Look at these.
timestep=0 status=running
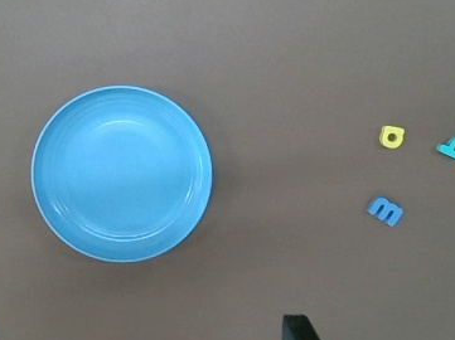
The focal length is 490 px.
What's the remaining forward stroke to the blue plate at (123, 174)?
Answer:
39.1 cm
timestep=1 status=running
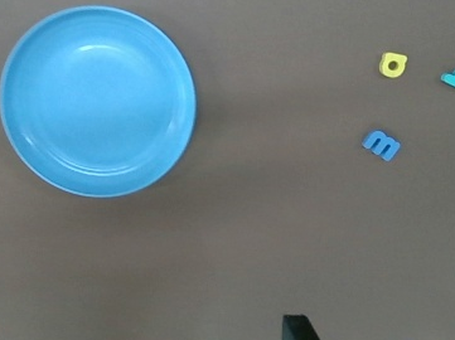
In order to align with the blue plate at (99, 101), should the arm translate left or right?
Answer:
Left
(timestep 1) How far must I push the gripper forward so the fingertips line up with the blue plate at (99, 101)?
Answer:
35.7 cm
